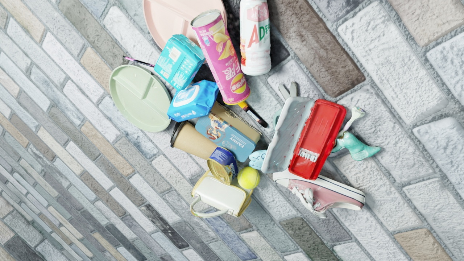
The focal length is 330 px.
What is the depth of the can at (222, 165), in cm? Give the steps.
Edges: (210, 155), (237, 174)
Actual span: about 9.3 cm
Span in pixels = sqrt((237 - 210)^2 + (174 - 155)^2) = 33 px
Depth = focal length * actual span / span in pixels = 330 * 9.3 / 33 = 93.0 cm
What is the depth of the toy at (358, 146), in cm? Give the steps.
Edges: (336, 138), (375, 153)
Actual span: about 9.7 cm
Span in pixels = sqrt((375 - 336)^2 + (153 - 138)^2) = 42 px
Depth = focal length * actual span / span in pixels = 330 * 9.7 / 42 = 76.2 cm
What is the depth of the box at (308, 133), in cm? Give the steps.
Edges: (321, 98), (294, 174)
Actual span: about 18.5 cm
Span in pixels = sqrt((321 - 294)^2 + (174 - 98)^2) = 81 px
Depth = focal length * actual span / span in pixels = 330 * 18.5 / 81 = 75.4 cm
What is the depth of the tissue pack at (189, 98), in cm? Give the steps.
Edges: (167, 111), (218, 92)
Actual span: about 14.4 cm
Span in pixels = sqrt((218 - 167)^2 + (111 - 92)^2) = 54 px
Depth = focal length * actual span / span in pixels = 330 * 14.4 / 54 = 88.0 cm
